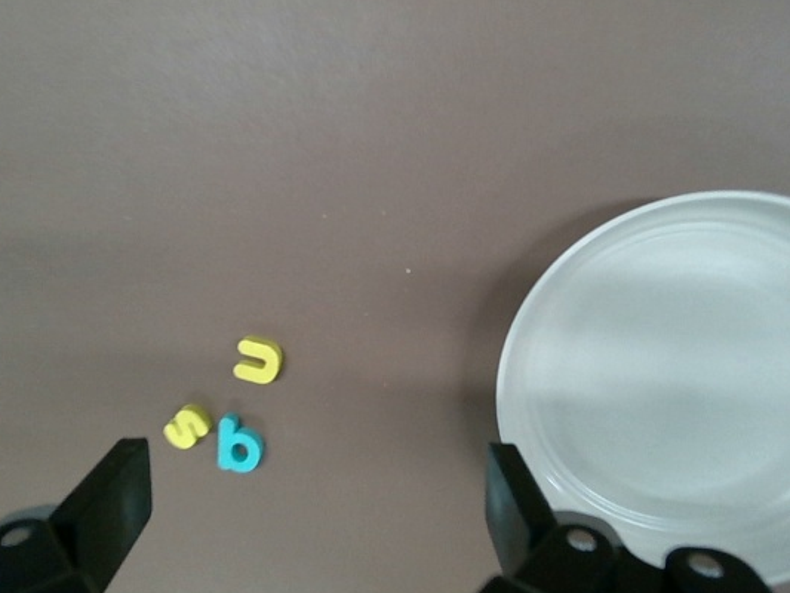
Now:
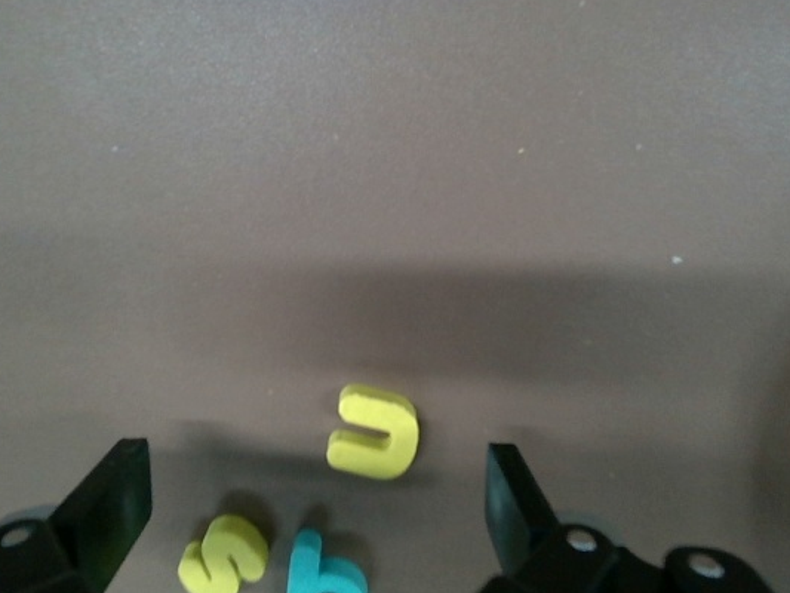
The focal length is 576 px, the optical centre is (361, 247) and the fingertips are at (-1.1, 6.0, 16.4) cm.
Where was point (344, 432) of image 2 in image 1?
[242, 360]
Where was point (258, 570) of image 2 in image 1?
[204, 430]
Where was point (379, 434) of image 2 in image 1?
[260, 361]
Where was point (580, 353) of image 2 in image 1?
[362, 320]
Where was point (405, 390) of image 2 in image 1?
[272, 337]
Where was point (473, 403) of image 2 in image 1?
[308, 345]
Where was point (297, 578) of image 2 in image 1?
[223, 435]
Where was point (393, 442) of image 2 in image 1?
[267, 365]
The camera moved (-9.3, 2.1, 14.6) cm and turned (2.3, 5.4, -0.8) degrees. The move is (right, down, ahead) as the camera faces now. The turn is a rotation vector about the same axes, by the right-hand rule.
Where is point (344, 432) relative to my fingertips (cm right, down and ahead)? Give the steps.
In image 1: (242, 360)
Lens distortion: small
Without the rotation = (242, 360) rotated by (-2.3, -5.4, 0.8) degrees = (181, 385)
Disparity in x = 181 - 344 = -163 px
Pixels from centre = 181 - 361 = -180 px
Depth = (focal length * move right - pixels from centre * move ahead) / disparity = (576 * (-9.3) - (-180) * 14.6) / (-163) = (-5356.8 - (-2628)) / (-163) = -2728.8 / (-163) = 16.7 cm
Right of the camera = (x - centre x) * depth / focal length = (344 - 361) * 16.7 / 576 = -0.5 cm
Down from the camera = (y - centre y) * depth / focal length = (432 - 247) * 16.7 / 576 = 5.4 cm
From the fingertips = (right, down, depth) - fingertips = (-0.5, 5.4, 16.7) - (-1.1, 6.0, 16.4) = (0.6, -0.6, 0.3) cm
Would closing now pinch that exact spot? yes
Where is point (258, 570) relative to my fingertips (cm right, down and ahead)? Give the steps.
In image 1: (204, 430)
Lens distortion: small
Without the rotation = (204, 430) rotated by (-2.3, -5.4, 0.8) degrees = (138, 459)
Disparity in x = 138 - 258 = -120 px
Pixels from centre = 138 - 361 = -223 px
Depth = (focal length * move right - pixels from centre * move ahead) / disparity = (576 * (-9.3) - (-223) * 14.6) / (-120) = (-5356.8 - (-3255.8)) / (-120) = -2101 / (-120) = 17.5 cm
Right of the camera = (x - centre x) * depth / focal length = (258 - 361) * 17.5 / 576 = -3.1 cm
Down from the camera = (y - centre y) * depth / focal length = (570 - 247) * 17.5 / 576 = 9.8 cm
From the fingertips = (right, down, depth) - fingertips = (-3.1, 9.8, 17.5) - (-1.1, 6.0, 16.4) = (-2.0, 3.8, 1.1) cm
Would closing now pinch that exact spot? no
